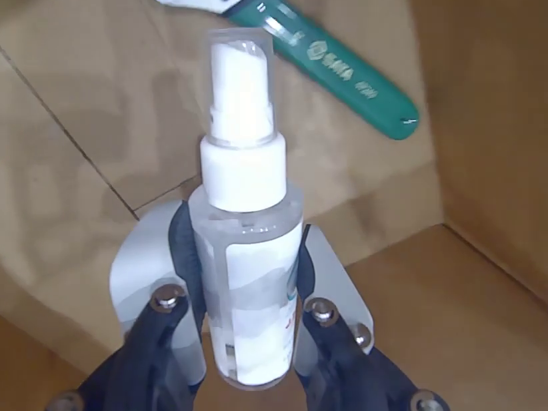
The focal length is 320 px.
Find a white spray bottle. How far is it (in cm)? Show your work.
Position in the image: (245, 209)
Endpoints: (189, 208), (302, 208)
Size in the image = 302 − 189 = 113 px
Actual size ≈ 3.9 cm
Depth = focal length × actual size ÷ size in the image = 320 × 3.9 ÷ 113 = 11.0 cm
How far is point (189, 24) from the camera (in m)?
0.135
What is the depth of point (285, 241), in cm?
10.6
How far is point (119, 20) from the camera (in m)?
0.129
